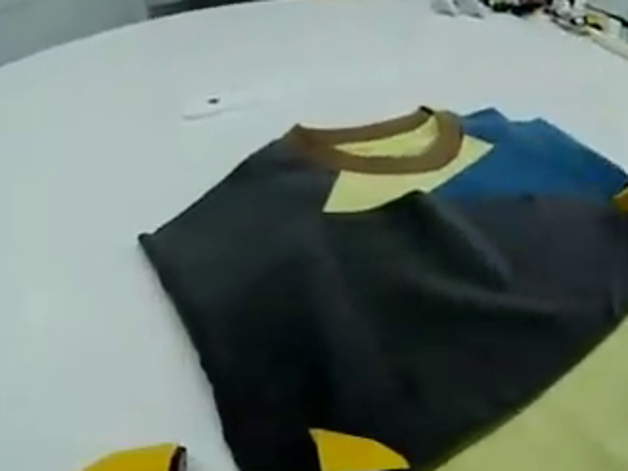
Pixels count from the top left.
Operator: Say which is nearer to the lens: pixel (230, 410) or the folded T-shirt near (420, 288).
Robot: pixel (230, 410)
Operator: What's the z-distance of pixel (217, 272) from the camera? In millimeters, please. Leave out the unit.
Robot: 172
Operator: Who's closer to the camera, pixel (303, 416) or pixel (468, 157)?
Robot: pixel (303, 416)
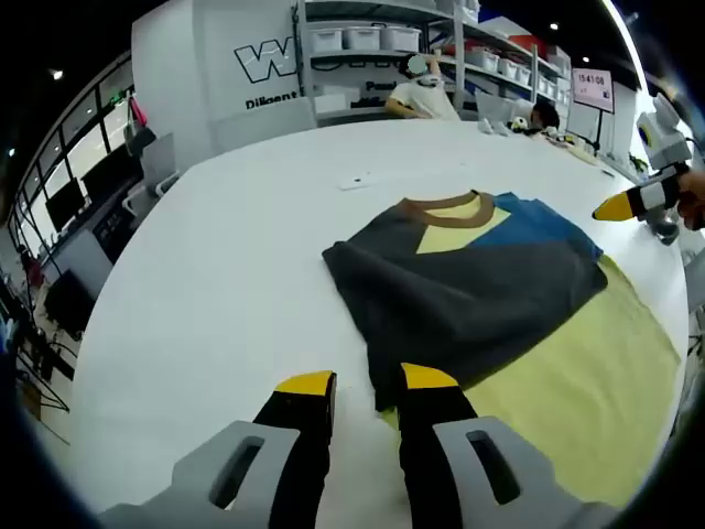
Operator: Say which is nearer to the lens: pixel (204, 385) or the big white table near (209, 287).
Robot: pixel (204, 385)
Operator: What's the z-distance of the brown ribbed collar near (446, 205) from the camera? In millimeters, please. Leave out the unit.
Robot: 278
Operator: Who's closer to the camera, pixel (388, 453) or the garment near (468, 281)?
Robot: pixel (388, 453)
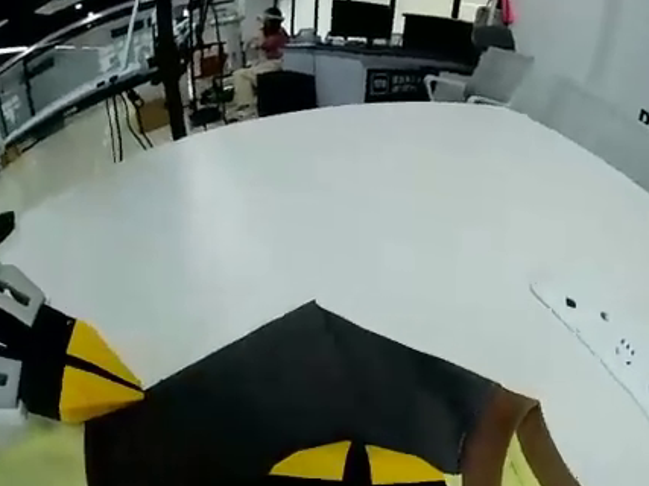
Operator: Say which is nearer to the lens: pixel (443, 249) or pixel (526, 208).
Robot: pixel (443, 249)
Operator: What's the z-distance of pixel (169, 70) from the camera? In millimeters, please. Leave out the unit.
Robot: 550
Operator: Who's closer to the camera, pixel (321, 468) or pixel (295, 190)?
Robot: pixel (321, 468)
